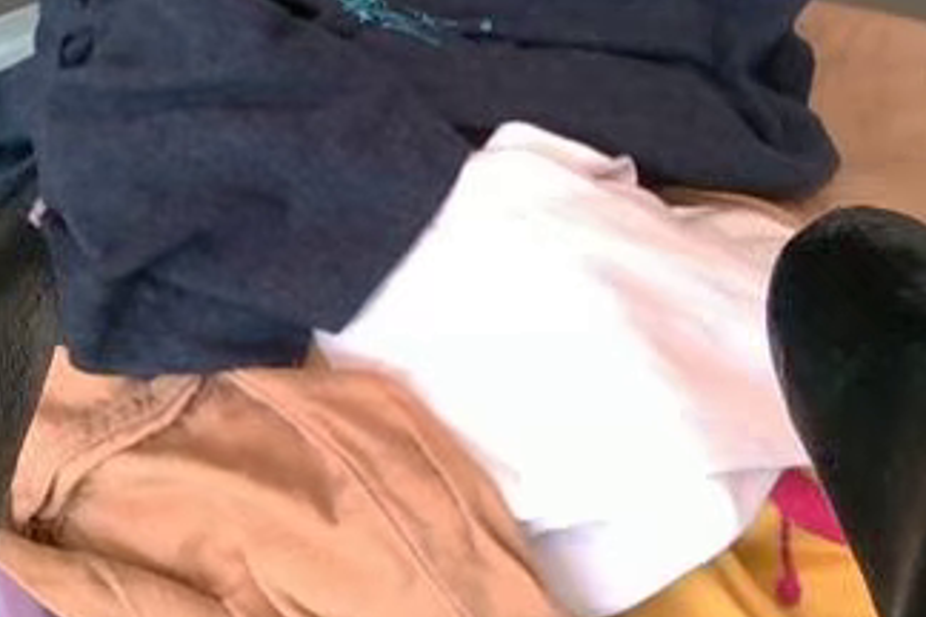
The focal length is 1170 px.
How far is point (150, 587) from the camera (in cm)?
26.8
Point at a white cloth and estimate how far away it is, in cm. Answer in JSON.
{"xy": [575, 321], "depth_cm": 24.0}
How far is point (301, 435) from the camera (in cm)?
24.4
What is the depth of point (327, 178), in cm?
26.4
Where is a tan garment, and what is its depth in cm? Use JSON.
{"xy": [275, 535], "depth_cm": 24.2}
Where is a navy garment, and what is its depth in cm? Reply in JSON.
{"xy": [284, 38], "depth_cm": 27.5}
